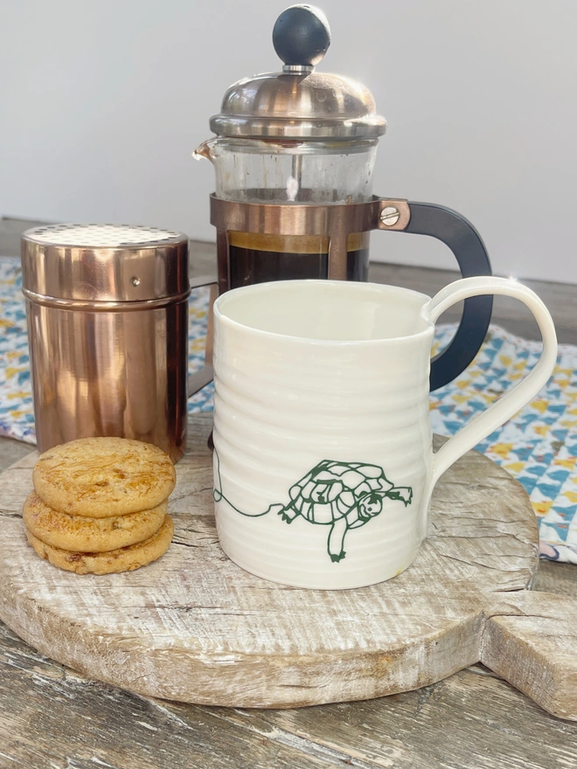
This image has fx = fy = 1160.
Q: Estimate the distance that separates the white ceramic mug @ <337, 424> and the round biscuit @ <108, 558>. Report lengths in m.
A: 0.102 m
Q: How far back from the lens is the copper shaker, in m?
A: 0.509 m
Q: Which is nearer in depth, the surface at <286, 348> or the french press coffee maker?
A: The surface at <286, 348>
